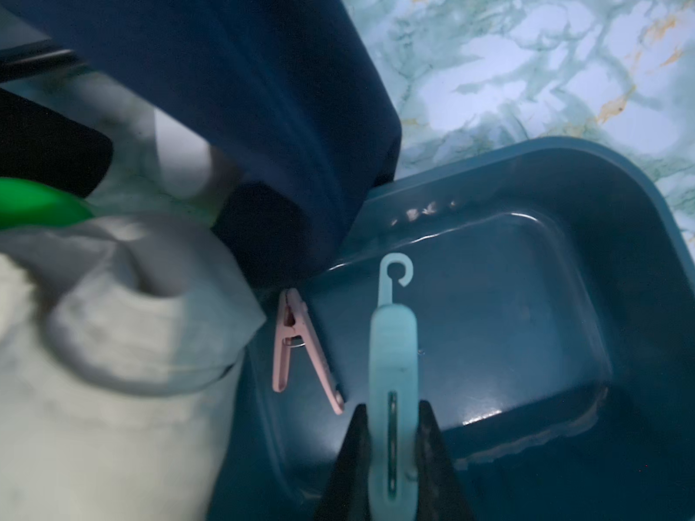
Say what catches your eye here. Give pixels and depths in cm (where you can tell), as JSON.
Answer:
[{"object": "mint clothespin", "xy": [393, 343]}, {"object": "dark blue tub", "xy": [622, 181], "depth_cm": 12.9}, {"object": "pink clothespin", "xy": [302, 347], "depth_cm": 20.2}, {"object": "beige shorts", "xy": [35, 428], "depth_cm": 8.3}, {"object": "navy shorts", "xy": [262, 113]}]

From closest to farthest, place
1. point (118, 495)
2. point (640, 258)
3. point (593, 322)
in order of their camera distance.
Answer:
point (118, 495) → point (640, 258) → point (593, 322)

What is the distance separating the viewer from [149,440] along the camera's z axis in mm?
92

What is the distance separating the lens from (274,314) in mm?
207

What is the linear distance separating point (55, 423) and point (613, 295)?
9.66 inches

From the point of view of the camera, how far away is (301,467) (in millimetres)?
194

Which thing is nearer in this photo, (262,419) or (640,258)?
(640,258)

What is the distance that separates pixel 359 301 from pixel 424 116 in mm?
136

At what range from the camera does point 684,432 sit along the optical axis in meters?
0.127

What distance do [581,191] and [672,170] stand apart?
3.98 inches

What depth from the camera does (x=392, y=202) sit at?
152mm

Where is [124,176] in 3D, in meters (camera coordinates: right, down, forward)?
(-0.169, -0.060, 0.242)

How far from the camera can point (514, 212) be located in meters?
0.188

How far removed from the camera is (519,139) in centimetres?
19.7

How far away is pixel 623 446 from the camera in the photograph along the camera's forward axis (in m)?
0.147

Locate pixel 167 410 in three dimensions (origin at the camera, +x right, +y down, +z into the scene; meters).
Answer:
(-0.053, 0.042, 0.094)

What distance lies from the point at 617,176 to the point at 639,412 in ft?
0.414

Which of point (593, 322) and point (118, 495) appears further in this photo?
point (593, 322)
